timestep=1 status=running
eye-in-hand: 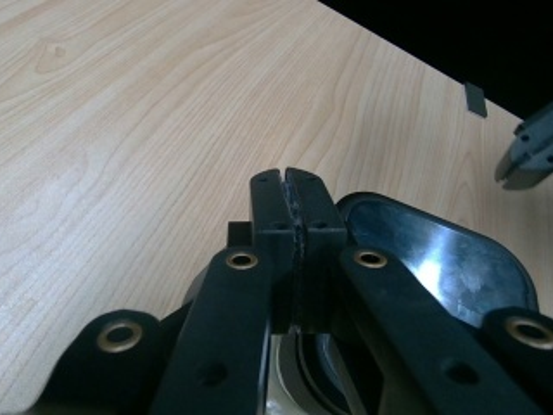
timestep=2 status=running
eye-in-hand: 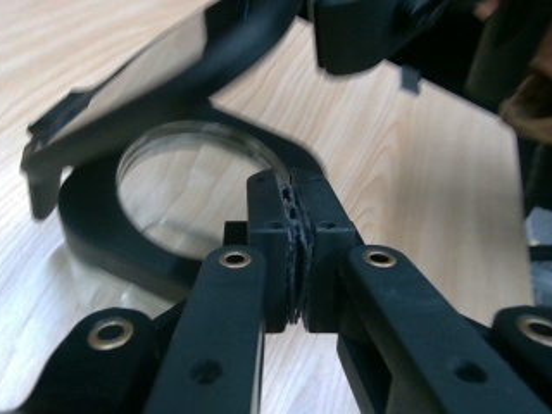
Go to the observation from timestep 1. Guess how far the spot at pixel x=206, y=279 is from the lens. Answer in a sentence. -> The range from the camera to the spot at pixel x=206, y=279 is 7.1 cm.
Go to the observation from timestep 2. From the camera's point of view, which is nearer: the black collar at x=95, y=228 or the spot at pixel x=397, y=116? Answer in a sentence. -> The nearer to the camera, of the black collar at x=95, y=228 and the spot at pixel x=397, y=116, is the black collar at x=95, y=228.
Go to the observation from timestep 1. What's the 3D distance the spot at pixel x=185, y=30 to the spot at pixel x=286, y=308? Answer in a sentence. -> From the spot at pixel x=185, y=30 to the spot at pixel x=286, y=308 it is 27.3 cm.
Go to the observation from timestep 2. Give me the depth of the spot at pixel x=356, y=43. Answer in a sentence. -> The spot at pixel x=356, y=43 is at a depth of 9.5 cm.
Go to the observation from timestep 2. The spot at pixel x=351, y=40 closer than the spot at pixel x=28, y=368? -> yes
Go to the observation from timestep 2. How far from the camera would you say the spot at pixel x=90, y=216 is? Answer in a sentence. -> In camera coordinates, the spot at pixel x=90, y=216 has a depth of 11.5 cm.
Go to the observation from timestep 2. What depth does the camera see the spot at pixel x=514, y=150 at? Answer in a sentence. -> In camera coordinates, the spot at pixel x=514, y=150 has a depth of 36.9 cm.
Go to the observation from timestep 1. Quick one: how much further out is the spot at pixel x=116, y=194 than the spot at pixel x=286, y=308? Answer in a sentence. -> The spot at pixel x=116, y=194 is farther from the camera than the spot at pixel x=286, y=308 by 11.4 cm.
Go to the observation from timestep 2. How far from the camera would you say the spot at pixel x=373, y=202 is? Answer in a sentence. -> Looking through the camera, the spot at pixel x=373, y=202 is about 26.4 cm away.
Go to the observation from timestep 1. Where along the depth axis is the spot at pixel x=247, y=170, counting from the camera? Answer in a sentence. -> The range from the camera to the spot at pixel x=247, y=170 is 24.1 cm.
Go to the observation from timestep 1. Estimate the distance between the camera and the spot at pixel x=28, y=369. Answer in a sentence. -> Looking through the camera, the spot at pixel x=28, y=369 is about 14.6 cm away.
